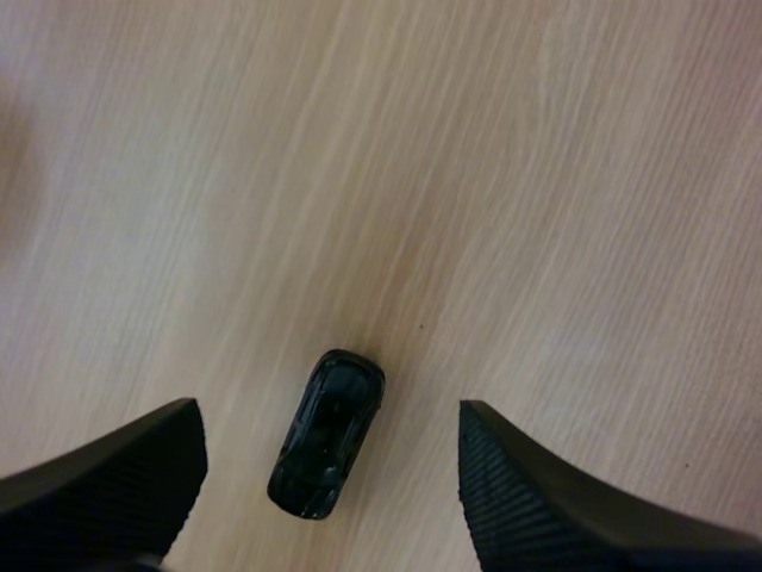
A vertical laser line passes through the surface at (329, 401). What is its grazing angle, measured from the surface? 82°
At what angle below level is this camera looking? 86°
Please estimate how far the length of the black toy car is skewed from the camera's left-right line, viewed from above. 66°
